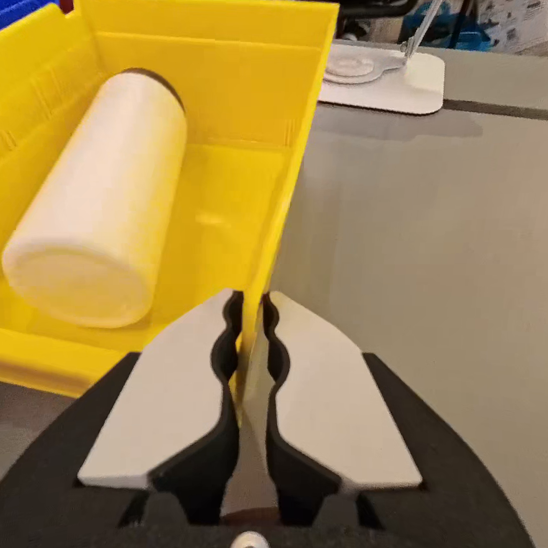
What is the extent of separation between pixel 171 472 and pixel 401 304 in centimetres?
19.7

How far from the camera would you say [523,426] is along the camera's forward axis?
0.17 meters

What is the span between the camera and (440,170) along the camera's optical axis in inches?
13.00

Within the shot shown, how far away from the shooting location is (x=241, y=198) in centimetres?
28.8

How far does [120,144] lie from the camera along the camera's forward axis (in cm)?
20.5

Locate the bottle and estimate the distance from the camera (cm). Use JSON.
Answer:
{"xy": [100, 198], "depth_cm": 17.4}

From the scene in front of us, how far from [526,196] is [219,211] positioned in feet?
0.84

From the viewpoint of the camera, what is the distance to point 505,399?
18.3cm

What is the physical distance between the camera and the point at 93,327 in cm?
20.0

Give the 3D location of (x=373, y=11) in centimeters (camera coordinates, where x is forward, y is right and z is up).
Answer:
(150.6, 37.4, 99.5)

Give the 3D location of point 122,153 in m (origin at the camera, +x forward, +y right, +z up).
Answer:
(0.200, -0.088, 0.067)

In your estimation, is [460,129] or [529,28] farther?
[529,28]

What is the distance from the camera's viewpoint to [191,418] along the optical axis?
6.9 centimetres

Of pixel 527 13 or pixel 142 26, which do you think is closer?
pixel 142 26

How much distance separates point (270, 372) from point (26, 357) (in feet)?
0.35

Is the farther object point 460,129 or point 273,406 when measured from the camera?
point 460,129

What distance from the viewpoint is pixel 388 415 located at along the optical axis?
7.4 centimetres

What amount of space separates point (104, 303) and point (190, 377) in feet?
0.40

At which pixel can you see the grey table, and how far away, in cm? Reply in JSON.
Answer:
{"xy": [461, 268], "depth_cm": 24.9}
